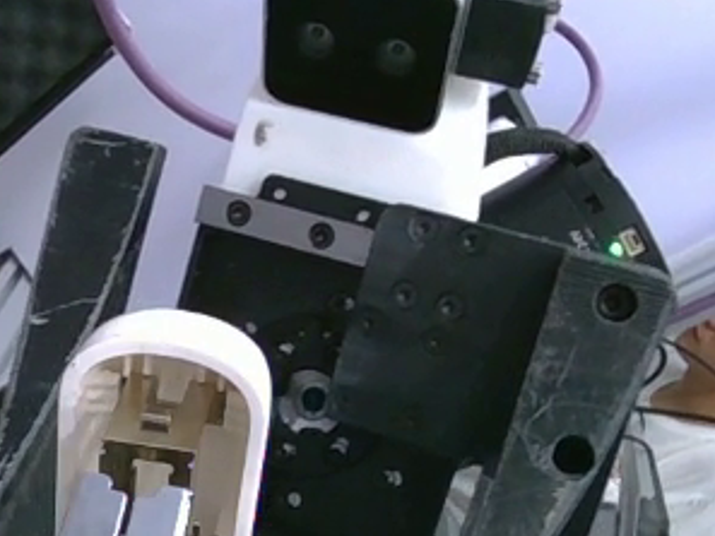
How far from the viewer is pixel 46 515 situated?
13.2 centimetres

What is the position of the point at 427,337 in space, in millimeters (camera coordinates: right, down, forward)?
(14, 15, 230)

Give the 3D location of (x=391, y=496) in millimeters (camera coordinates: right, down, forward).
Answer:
(7, 51, 234)

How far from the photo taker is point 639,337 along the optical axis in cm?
21.8

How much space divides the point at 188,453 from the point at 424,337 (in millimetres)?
95

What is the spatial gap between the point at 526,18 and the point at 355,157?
1.81 inches

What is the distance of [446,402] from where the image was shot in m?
0.229

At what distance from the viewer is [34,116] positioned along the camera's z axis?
693mm

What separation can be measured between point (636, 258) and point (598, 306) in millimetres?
93

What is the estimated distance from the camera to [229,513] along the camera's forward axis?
5.68 inches

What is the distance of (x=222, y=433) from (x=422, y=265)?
0.315 ft

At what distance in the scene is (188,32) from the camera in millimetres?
780

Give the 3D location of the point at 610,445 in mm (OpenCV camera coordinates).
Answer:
(48, 35, 210)

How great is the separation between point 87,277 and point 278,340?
47 millimetres

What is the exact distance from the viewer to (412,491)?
233 mm

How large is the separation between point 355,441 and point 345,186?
0.059 metres

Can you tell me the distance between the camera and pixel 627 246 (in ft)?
1.024

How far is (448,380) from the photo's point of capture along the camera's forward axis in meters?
0.229
